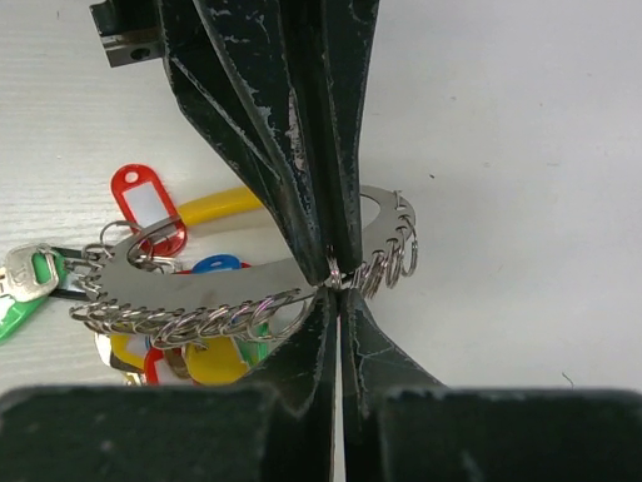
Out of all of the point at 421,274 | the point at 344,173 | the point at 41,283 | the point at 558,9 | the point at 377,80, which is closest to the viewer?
the point at 344,173

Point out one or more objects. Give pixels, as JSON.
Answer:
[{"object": "keyring", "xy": [203, 292]}]

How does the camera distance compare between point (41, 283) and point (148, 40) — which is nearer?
point (148, 40)

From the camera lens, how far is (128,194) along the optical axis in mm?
235

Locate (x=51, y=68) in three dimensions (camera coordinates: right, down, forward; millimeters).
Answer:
(-131, -84, 244)

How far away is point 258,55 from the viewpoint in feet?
0.36

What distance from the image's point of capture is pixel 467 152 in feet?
0.89

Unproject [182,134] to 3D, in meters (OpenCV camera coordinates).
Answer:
(-0.069, -0.053, 0.247)

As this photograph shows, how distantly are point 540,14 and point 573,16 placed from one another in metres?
0.03

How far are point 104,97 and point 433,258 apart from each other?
184 millimetres

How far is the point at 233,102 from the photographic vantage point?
13.9 cm

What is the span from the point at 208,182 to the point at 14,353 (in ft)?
0.36

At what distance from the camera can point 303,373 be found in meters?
0.08

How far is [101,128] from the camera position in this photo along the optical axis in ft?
0.79

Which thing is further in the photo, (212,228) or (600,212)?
(600,212)

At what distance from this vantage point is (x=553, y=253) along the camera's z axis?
26.6cm

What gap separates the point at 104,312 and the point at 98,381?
0.149 ft

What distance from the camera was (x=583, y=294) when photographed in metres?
0.26
